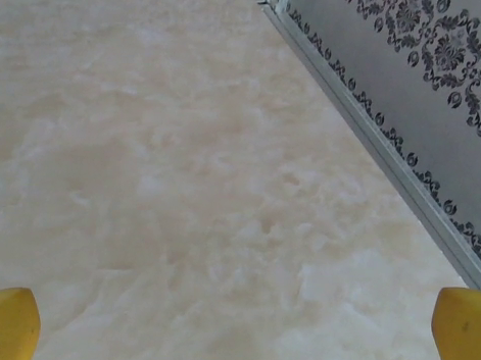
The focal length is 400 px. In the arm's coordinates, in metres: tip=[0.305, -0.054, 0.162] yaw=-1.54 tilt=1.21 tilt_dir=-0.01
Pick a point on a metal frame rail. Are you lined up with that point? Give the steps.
Metal frame rail: pixel (368, 126)
Spot straight below the gripper: below the picture
Offset right in the picture: about 0.161 m
Offset up in the picture: about 0.274 m
Picture right, in the arm's axes = (cos(yaw), sin(yaw)) = (cos(-1.54), sin(-1.54)) = (0.031, -1.000)
Picture up, in the arm's axes = (-sin(yaw), cos(yaw)) = (1.000, 0.031)
Move = offset right * picture right + offset up * picture up = 0.161 * (0.031, -1.000) + 0.274 * (1.000, 0.031) = (0.279, -0.153) m
Target = tip + move = (0.305, -0.054) + (0.279, -0.153) = (0.584, -0.207) m
Distance to move = sqrt(0.279^2 + (-0.153)^2) = 0.318 m
Lined up (within 0.02 m)? 0.318 >= 0.02, so no
